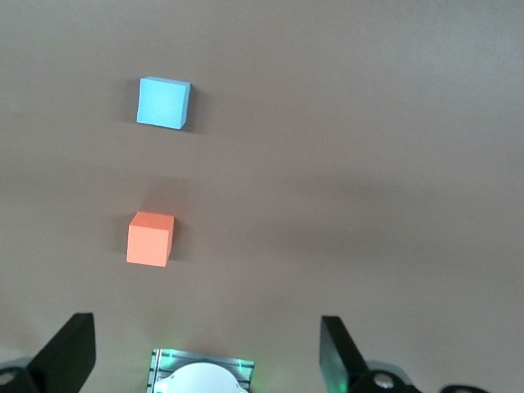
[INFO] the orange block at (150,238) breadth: 67 mm.
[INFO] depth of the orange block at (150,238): 579 mm.
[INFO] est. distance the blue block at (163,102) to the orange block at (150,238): 204 mm.
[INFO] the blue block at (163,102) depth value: 515 mm.
